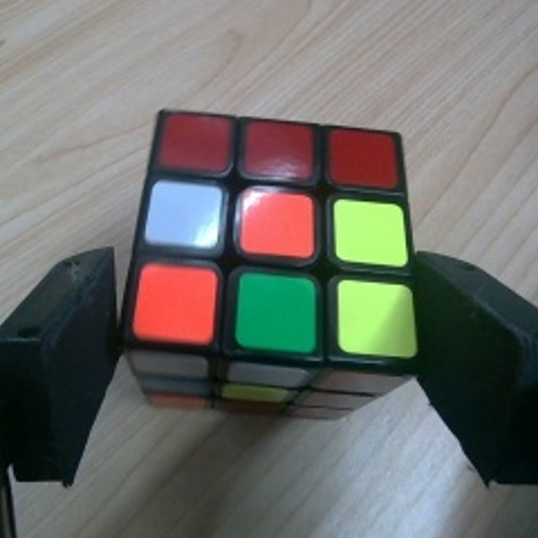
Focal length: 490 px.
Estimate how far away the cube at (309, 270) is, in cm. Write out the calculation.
Actual size ≈ 5.2 cm
Opposite edges: (133, 254), (413, 280)
Size in pixels = √((413 - 133)² + (280 - 254)²) = 281 px
Distance from the camera = focal length × actual size / size in pixels = 490 × 5.2 / 281 = 9.1 cm
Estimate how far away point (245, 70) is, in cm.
19.2
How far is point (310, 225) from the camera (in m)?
0.09
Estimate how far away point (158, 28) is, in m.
0.20
